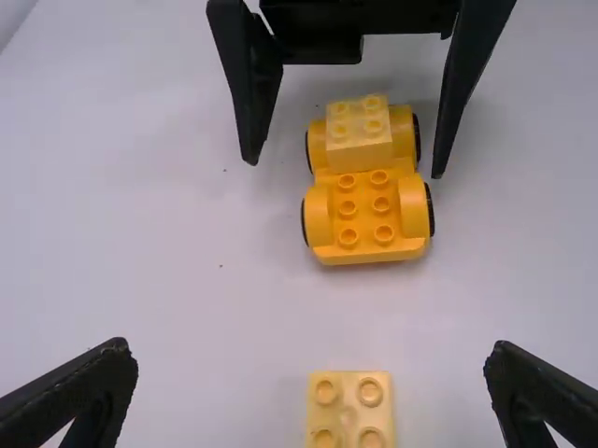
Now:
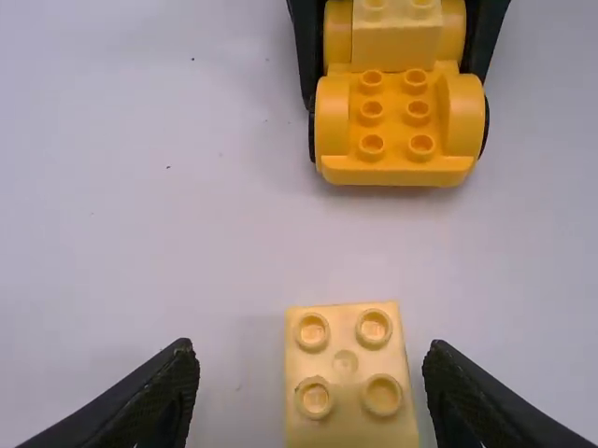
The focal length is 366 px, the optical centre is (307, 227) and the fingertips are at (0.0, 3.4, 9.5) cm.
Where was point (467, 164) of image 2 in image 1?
[420, 243]
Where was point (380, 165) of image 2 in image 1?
[357, 251]
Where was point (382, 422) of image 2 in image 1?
out of view
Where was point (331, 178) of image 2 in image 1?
[324, 261]
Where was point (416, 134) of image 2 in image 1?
[379, 225]
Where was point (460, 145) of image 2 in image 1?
[412, 230]
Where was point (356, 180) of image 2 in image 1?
[342, 261]
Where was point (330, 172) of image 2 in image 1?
[321, 258]
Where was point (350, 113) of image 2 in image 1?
[331, 212]
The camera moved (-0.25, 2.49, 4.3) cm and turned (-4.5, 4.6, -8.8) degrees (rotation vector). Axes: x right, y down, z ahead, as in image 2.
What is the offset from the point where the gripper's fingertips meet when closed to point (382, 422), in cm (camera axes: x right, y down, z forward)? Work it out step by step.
Same point in image 1: out of view, so can't triangulate
Depth ≈ 8.6 cm
Right of the camera = (x - centre x) · depth / focal length = (382 - 307) · 8.6 / 366 = 1.8 cm
Down from the camera = (y - centre y) · depth / focal length = (422 - 227) · 8.6 / 366 = 4.6 cm
Offset = (right, down, depth) - fingertips = (1.8, 4.6, 8.6) - (0.0, 3.4, 9.5) = (1.8, 1.2, -0.9) cm
Between the fingers? yes
